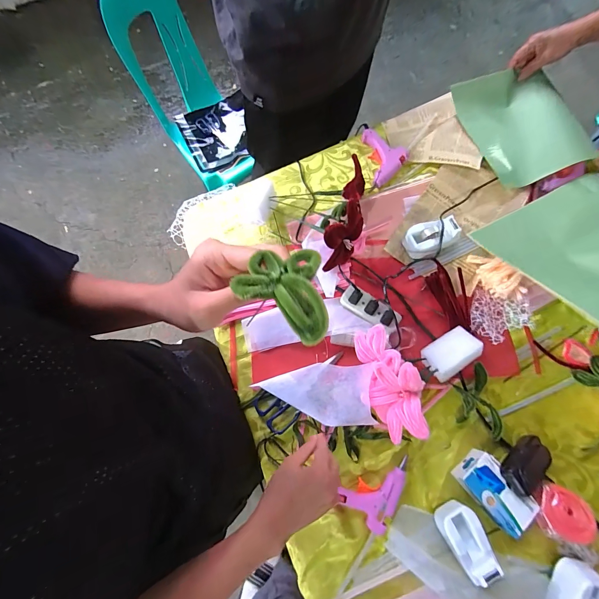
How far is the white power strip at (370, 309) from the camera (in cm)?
57.7
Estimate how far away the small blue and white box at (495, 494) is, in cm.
50.4
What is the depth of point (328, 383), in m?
0.470
